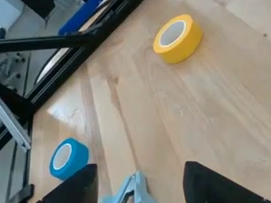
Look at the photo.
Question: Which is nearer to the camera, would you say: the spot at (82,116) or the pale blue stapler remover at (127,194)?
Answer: pale blue stapler remover at (127,194)

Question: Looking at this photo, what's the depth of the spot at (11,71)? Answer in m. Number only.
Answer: 4.212

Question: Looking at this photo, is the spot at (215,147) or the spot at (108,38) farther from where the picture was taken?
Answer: spot at (108,38)

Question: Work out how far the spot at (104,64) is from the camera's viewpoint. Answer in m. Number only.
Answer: 0.547

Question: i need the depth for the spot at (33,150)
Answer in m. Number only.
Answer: 0.565

